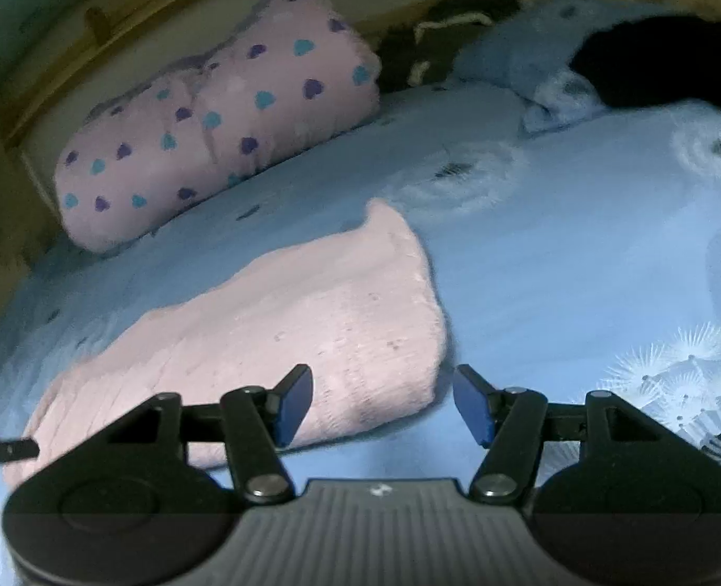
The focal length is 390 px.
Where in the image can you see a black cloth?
(676, 71)

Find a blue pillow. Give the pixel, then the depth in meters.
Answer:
[524, 71], 0.570 meters

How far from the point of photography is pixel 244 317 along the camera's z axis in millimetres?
309

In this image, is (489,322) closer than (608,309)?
No

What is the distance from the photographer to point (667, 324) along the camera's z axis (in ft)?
0.532

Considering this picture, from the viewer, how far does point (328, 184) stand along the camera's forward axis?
1.850 ft

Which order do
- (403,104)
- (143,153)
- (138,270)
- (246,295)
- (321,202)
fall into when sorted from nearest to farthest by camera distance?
1. (246,295)
2. (321,202)
3. (138,270)
4. (143,153)
5. (403,104)

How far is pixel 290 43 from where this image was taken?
685 mm

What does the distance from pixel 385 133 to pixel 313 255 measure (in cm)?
42.7

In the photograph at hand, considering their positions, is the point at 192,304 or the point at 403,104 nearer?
the point at 192,304

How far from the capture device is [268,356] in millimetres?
252

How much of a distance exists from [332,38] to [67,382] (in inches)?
30.07

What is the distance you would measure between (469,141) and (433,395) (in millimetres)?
395

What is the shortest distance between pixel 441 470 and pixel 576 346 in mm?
96

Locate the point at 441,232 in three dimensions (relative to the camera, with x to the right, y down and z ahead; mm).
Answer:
(69, -51, 326)

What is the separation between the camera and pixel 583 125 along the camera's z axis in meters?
0.383

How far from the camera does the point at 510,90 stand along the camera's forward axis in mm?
628

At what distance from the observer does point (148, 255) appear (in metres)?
0.718

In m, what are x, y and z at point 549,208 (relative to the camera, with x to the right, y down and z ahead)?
(0.153, -0.068, 0.287)
